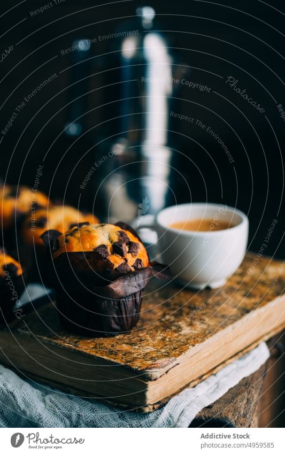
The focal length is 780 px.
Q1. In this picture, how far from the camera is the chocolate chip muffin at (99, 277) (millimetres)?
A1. The chocolate chip muffin at (99, 277) sits about 529 millimetres away.

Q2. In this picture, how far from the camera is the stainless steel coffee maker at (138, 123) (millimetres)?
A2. The stainless steel coffee maker at (138, 123) sits about 766 millimetres away.

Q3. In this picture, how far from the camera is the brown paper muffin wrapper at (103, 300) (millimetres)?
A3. The brown paper muffin wrapper at (103, 300) sits about 533 millimetres away.

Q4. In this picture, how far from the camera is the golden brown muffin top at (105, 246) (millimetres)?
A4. The golden brown muffin top at (105, 246) sits about 536 millimetres away.

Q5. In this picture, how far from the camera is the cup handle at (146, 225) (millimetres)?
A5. The cup handle at (146, 225) sits about 710 millimetres away.

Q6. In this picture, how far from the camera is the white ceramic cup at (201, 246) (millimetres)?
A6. The white ceramic cup at (201, 246) sits about 602 millimetres away.

